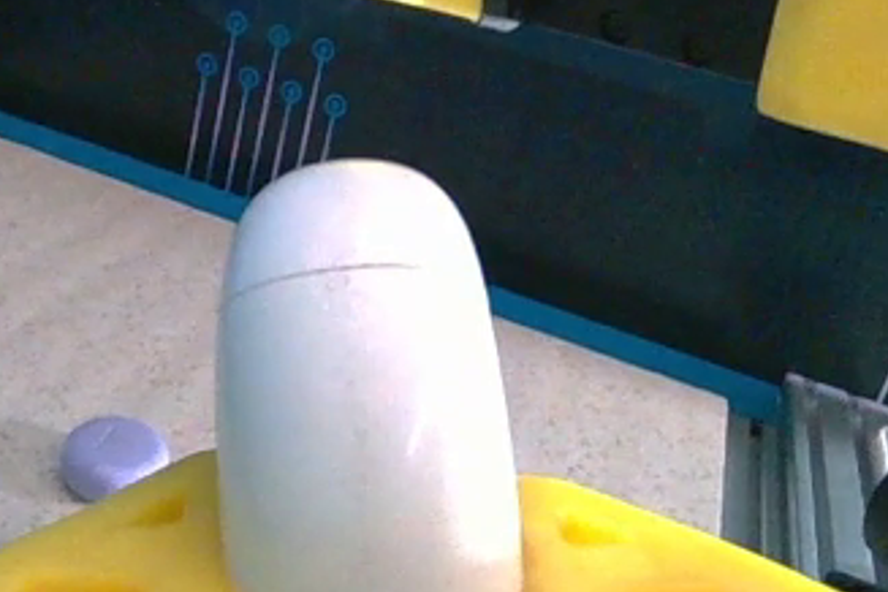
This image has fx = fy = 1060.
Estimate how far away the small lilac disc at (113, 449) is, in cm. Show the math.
Actual span ≈ 4.5 cm
Opposite edges: (63, 475), (153, 430)
Apparent span = √((153 - 63)² + (475 - 430)²) = 101 px
Depth = focal length × actual span / apparent span = 1060 × 4.5 / 101 = 47.2 cm
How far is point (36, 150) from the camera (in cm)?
87.5
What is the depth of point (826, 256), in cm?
70.5
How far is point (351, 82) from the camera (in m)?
0.791
